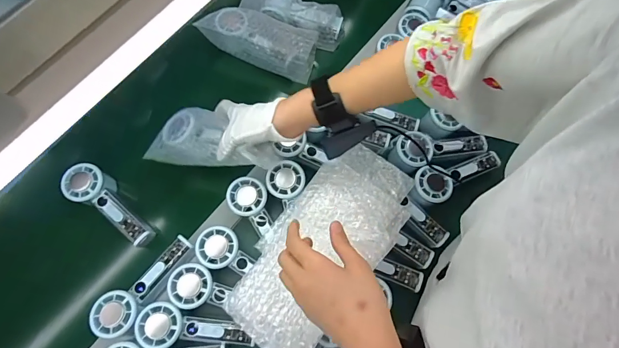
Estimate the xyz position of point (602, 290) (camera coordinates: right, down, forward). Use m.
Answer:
(0.127, 0.050, 0.154)

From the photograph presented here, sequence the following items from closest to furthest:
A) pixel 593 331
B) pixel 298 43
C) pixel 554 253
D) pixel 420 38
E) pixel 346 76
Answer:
pixel 593 331
pixel 554 253
pixel 420 38
pixel 346 76
pixel 298 43

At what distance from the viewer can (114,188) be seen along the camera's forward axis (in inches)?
22.54

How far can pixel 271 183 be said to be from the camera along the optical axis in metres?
0.516

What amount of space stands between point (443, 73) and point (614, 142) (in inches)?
6.87

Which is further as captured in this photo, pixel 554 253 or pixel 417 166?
pixel 417 166

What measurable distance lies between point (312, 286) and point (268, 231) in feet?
0.661

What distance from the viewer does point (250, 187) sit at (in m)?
0.511

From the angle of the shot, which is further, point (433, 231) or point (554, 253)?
point (433, 231)

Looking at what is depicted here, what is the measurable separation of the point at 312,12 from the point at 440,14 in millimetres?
239

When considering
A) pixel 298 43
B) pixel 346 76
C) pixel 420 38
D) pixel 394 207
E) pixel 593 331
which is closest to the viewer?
pixel 593 331

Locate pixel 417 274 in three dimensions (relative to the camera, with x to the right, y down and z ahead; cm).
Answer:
(15.5, 14.3, 50.6)

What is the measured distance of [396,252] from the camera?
19.93 inches

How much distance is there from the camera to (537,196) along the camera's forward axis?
0.635ft

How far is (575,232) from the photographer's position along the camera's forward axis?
0.563 ft

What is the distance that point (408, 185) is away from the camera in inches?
19.69

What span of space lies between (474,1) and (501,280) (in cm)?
63.0

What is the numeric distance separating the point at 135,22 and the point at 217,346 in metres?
0.426

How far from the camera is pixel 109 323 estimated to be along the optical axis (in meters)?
0.450

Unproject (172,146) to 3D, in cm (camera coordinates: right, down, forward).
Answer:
(-19.6, -4.0, 49.4)

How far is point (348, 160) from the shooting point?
51.6cm

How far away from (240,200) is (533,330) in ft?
1.296
